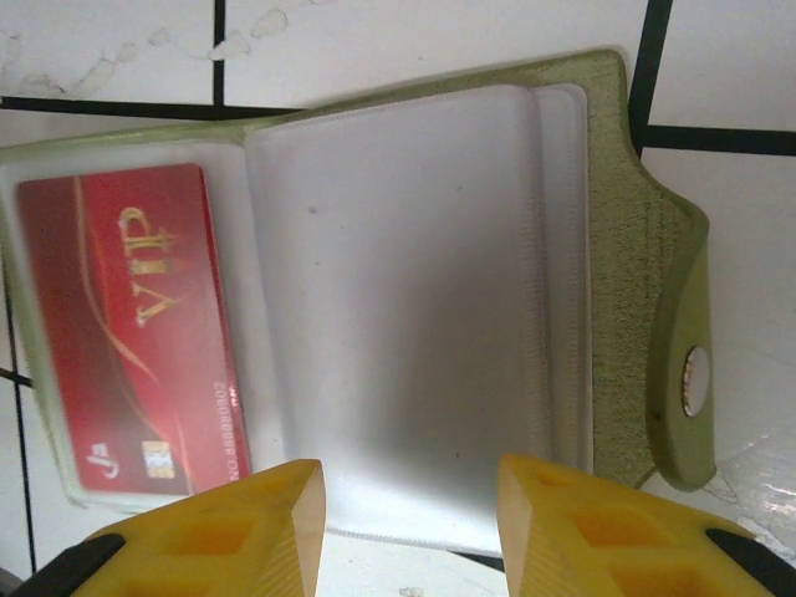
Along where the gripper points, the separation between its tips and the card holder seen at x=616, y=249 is 0.8 inches.
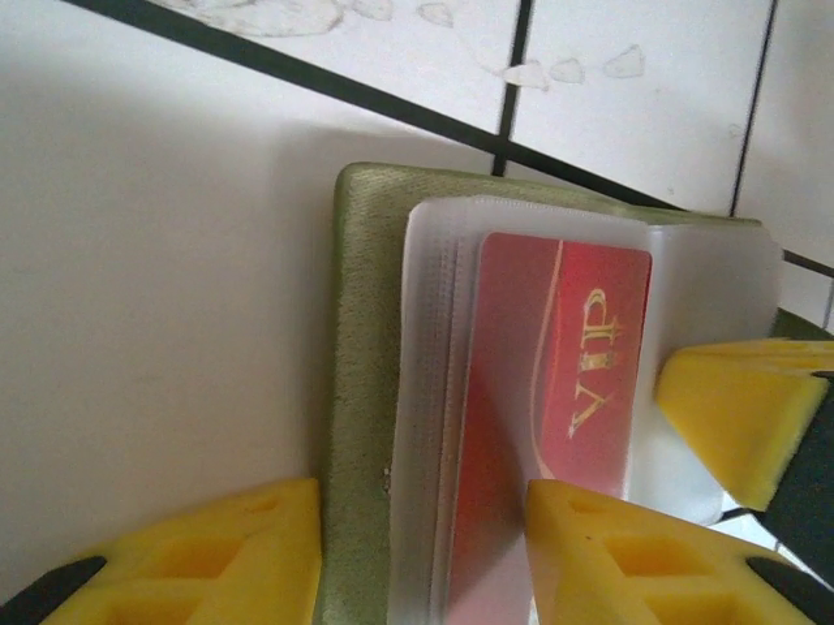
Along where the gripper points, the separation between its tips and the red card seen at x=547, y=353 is 0.5 inches.
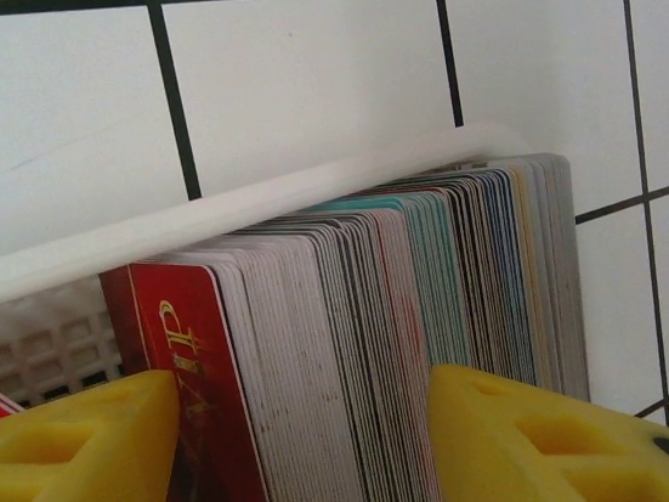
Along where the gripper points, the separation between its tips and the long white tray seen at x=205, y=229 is 2.1 inches.
